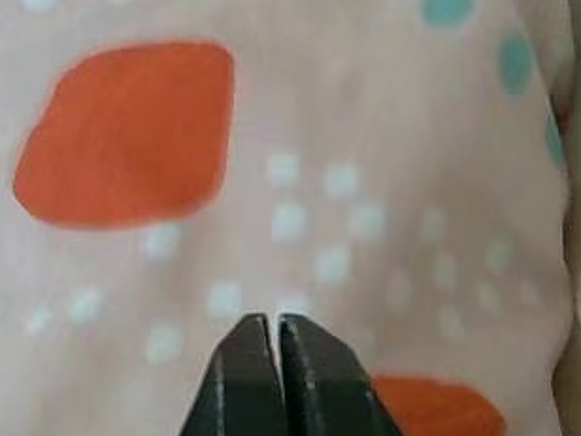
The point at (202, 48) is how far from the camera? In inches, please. 7.2 in.
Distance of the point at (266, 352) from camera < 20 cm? Yes.
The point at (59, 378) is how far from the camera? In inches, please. 5.8 in.
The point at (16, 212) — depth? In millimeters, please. 172 mm.
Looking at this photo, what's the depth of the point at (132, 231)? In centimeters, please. 15.9 cm.
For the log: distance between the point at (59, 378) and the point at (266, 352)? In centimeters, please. 6.9 cm.
